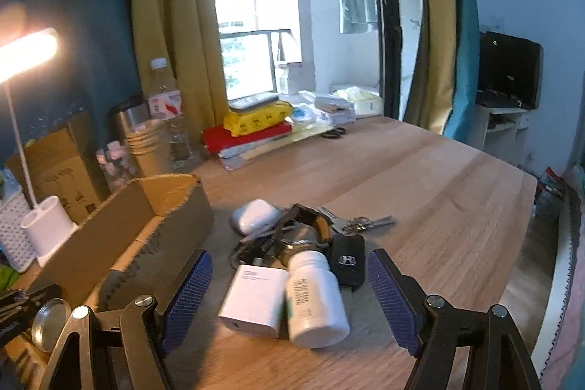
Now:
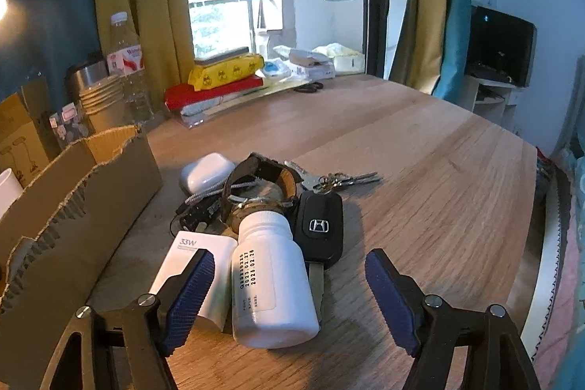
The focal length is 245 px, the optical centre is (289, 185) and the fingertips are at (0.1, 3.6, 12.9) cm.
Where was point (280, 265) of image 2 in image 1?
[323, 288]
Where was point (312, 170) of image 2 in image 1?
[341, 214]
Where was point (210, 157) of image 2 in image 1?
[256, 203]
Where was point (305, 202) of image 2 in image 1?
[337, 242]
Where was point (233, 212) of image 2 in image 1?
[285, 251]
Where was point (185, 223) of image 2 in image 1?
[242, 258]
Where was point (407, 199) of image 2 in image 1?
[416, 236]
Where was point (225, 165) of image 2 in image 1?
[270, 211]
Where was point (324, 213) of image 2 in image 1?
[351, 250]
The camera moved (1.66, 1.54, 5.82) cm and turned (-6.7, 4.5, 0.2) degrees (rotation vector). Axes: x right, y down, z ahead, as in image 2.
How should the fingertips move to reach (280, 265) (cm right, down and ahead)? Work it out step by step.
Match in image 1: (323, 288)
Lens distortion: too large to triangulate
Estimated depth ≈ 11.7 cm
Right of the camera ≈ -0.4 cm
Down from the camera ≈ 4.0 cm
Offset = (right, down, depth) - fingertips = (-0.4, 4.0, 11.7) - (0.1, 3.6, 12.9) = (-0.5, 0.4, -1.2) cm
Between the fingers? yes
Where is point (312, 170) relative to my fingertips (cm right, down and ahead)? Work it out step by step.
Match in image 1: (341, 214)
Lens distortion: too large to triangulate
Estimated depth ≈ 24.5 cm
Right of the camera = (x - centre x) * depth / focal length = (312 - 289) * 24.5 / 245 = 2.3 cm
Down from the camera = (y - centre y) * depth / focal length = (170 - 185) * 24.5 / 245 = -1.5 cm
Offset = (right, down, depth) - fingertips = (2.3, -1.5, 24.5) - (0.1, 3.6, 12.9) = (2.2, -5.1, 11.6) cm
Between the fingers? no
